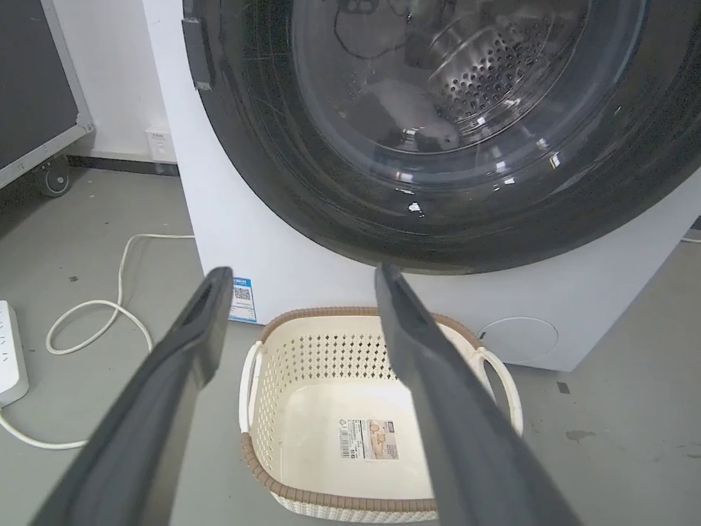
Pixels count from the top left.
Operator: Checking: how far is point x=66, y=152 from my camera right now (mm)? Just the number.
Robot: 1069
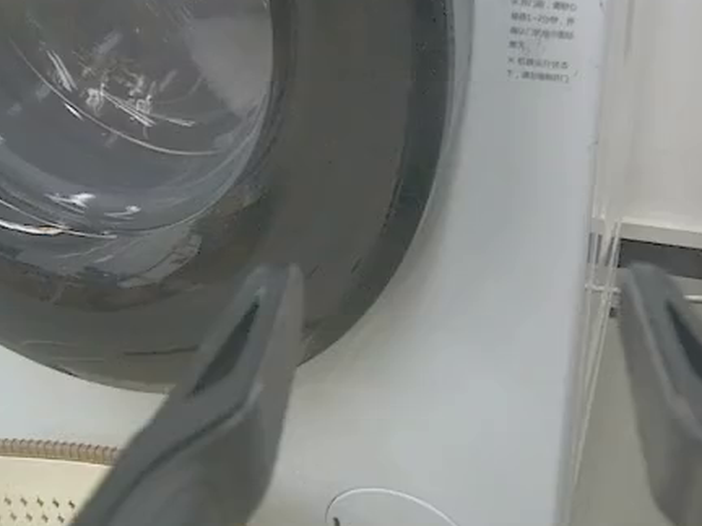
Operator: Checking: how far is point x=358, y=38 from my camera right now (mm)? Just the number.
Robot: 341
